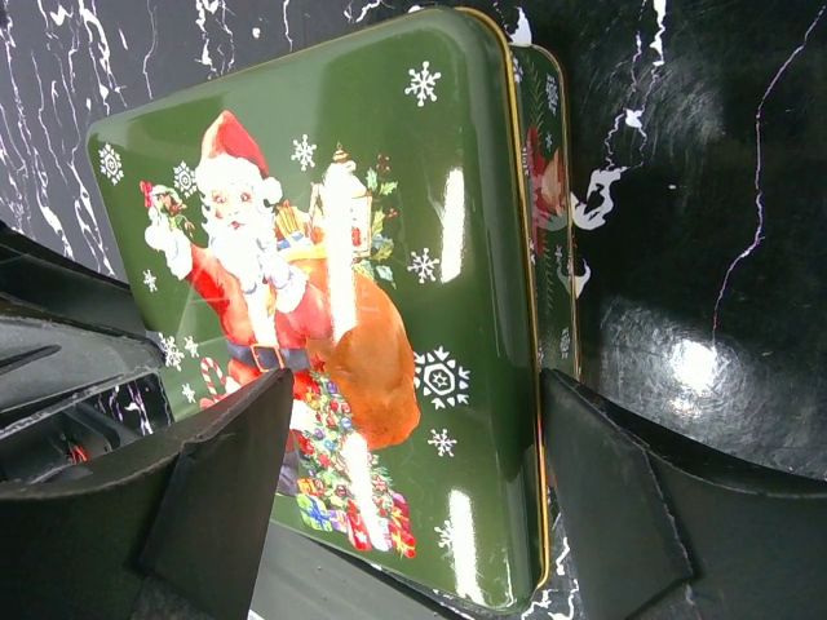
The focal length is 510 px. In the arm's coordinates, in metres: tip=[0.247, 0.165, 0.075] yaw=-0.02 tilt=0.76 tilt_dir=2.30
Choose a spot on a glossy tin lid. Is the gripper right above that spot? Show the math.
Glossy tin lid: at (314, 206)
Going straight down, the gripper lands at: (412, 381)
Gap right in the picture ≈ -0.028 m
Gap up in the picture ≈ 0.050 m
Picture right, in the arm's axes = (cos(yaw), sin(yaw)) = (cos(-0.02), sin(-0.02)) = (1.000, -0.020)
Picture up, in the arm's axes = (-sin(yaw), cos(yaw)) = (0.020, 1.000)
Move = gap right × picture right + gap up × picture up = -0.028 × (1.000, -0.020) + 0.050 × (0.020, 1.000) = (-0.027, 0.051) m
Goal = tip + move = (0.247, 0.165) + (-0.027, 0.051) = (0.220, 0.216) m
Length of the move = √((-0.027)² + 0.051²) = 0.058 m
Lined up (within 0.02 m)? 0.058 ≥ 0.02, so no
